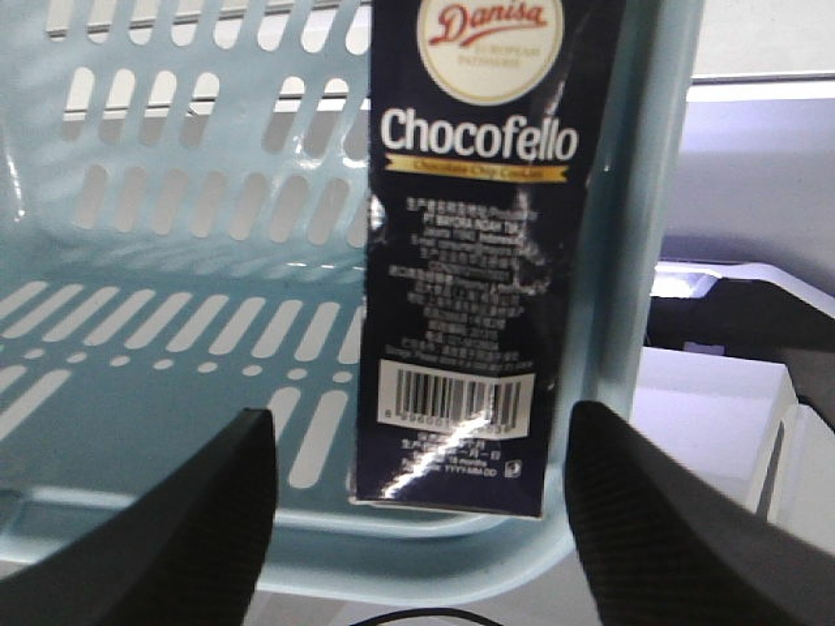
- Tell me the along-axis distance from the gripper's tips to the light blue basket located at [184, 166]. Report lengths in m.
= 0.212
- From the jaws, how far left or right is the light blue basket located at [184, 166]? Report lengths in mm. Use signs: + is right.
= -111
